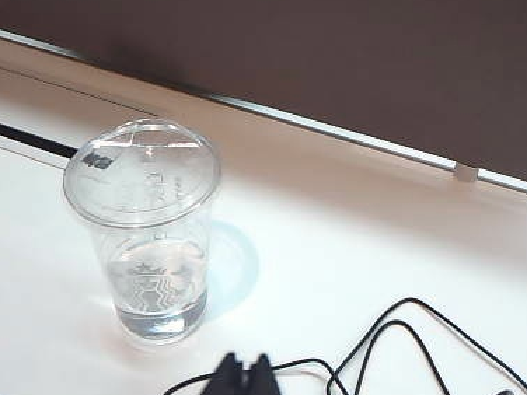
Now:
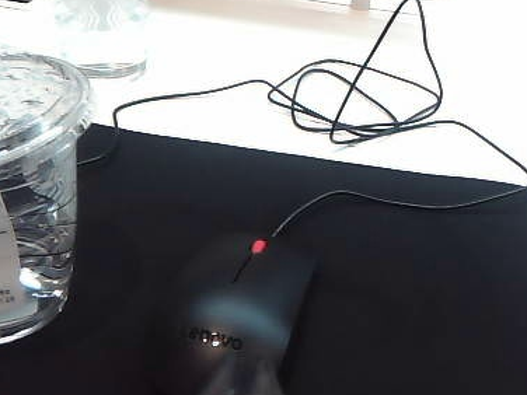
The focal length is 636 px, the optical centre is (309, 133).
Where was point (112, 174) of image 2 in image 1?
out of view
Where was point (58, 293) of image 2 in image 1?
out of view
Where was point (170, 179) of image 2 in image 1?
out of view
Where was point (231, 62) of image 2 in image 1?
[299, 299]
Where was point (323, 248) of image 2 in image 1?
out of view
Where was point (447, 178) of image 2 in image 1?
out of view
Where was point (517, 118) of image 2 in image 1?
out of view
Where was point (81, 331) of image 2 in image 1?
out of view
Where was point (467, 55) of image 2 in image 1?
out of view
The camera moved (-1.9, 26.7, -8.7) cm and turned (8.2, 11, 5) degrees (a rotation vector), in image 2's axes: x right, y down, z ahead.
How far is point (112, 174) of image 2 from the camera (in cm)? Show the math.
Same point in image 1: out of view, so can't triangulate
Depth by eye ≈ 38.8 cm
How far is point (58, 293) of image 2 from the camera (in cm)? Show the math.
Same point in image 1: out of view, so can't triangulate
Depth by eye ≈ 28.1 cm
